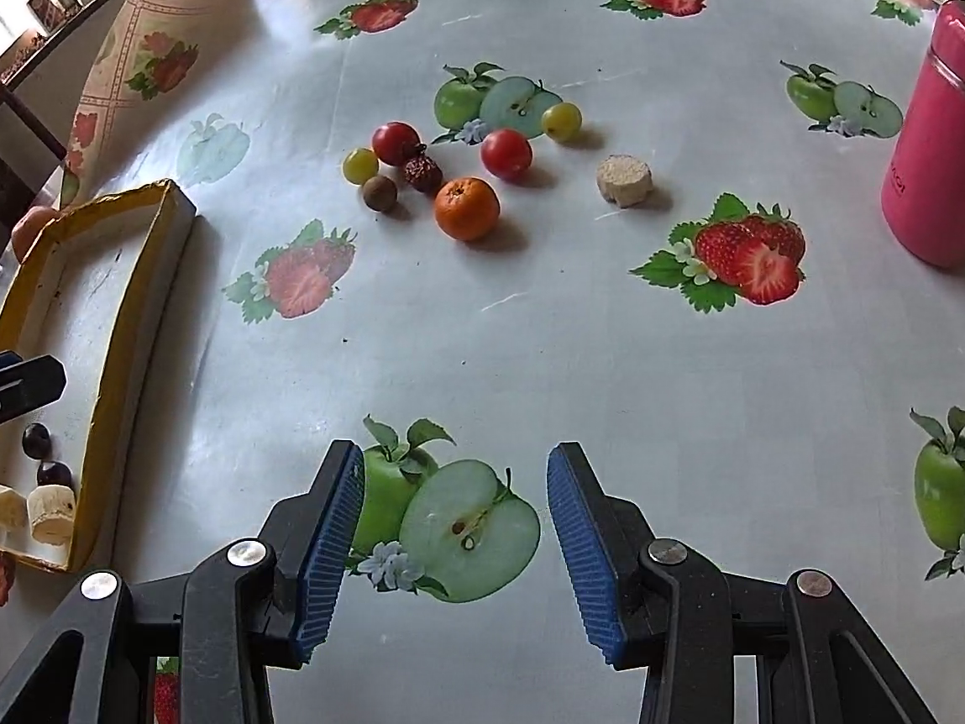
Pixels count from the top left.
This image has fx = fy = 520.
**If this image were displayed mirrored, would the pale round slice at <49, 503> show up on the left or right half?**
right

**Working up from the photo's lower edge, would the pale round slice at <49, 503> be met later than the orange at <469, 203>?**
no

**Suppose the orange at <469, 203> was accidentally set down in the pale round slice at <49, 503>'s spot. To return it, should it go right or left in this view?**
right

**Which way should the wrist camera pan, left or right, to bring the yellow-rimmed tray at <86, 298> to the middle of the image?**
left

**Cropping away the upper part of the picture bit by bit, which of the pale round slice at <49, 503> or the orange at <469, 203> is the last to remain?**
the pale round slice

